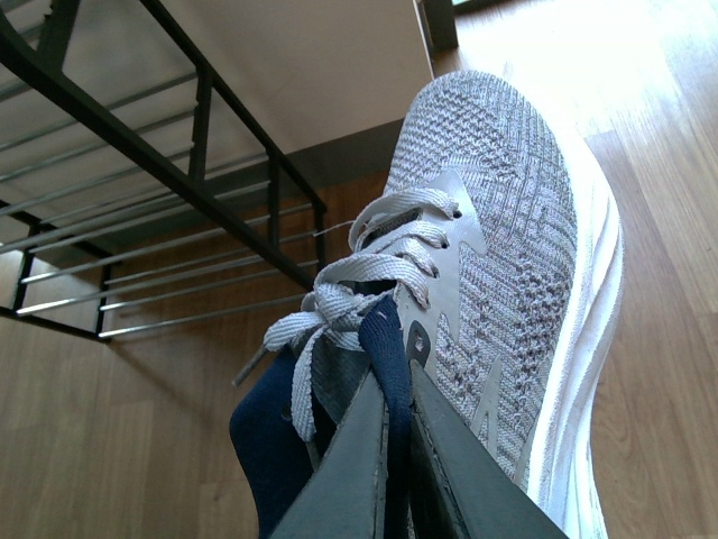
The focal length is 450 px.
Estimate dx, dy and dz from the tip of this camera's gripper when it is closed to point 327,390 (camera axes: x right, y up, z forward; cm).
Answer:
(-1.5, -0.5, 0.6)

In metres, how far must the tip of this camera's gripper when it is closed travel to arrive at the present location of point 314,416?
0.023

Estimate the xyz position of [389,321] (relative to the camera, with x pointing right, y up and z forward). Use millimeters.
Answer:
(7, -10, 96)

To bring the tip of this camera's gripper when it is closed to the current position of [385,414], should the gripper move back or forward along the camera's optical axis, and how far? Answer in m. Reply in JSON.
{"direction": "back", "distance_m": 0.023}

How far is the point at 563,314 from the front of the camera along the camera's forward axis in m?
0.132

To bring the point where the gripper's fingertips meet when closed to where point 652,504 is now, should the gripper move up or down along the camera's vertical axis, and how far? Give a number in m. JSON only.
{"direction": "down", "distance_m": 0.229}

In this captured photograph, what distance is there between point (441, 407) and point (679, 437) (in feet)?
1.862

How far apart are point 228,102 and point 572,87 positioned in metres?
0.534

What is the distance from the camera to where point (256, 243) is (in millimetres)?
508

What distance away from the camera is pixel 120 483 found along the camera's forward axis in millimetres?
758

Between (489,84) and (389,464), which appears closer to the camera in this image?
(389,464)

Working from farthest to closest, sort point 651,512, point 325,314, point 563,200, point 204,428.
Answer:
point 204,428 → point 651,512 → point 563,200 → point 325,314

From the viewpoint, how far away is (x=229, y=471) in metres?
0.696

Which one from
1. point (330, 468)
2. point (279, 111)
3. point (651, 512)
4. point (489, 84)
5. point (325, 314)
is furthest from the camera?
point (279, 111)

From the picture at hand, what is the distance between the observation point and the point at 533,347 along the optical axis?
130 millimetres

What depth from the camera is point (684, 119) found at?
0.630m

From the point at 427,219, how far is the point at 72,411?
962 millimetres

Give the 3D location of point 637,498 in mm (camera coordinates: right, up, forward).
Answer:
(309, -247, 491)

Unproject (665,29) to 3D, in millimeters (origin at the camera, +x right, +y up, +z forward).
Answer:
(481, 385, 695)

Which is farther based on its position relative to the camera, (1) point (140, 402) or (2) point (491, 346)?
(1) point (140, 402)

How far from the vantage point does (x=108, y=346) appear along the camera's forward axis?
34.98 inches

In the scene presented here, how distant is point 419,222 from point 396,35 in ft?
1.553

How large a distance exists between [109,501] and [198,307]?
356 millimetres

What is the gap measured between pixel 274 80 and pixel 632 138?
512 mm

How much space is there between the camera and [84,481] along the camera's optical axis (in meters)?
0.787

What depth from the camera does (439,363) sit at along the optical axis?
0.121m

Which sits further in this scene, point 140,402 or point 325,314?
point 140,402
